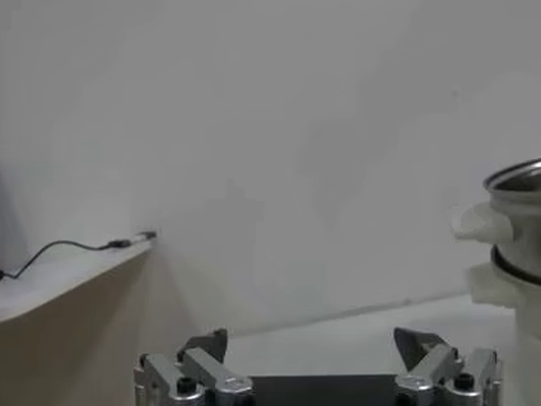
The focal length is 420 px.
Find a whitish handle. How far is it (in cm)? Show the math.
Location: (480, 224)
Edges: (451, 223), (511, 223)
Apparent span = 511 - 451 = 60 px
Physical span ~ 5.1 cm
Depth = focal length * physical span / apparent span = 420 * 5.1 / 60 = 35.7 cm
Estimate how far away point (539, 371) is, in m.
0.359
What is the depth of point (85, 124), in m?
0.724
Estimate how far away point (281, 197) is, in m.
0.707
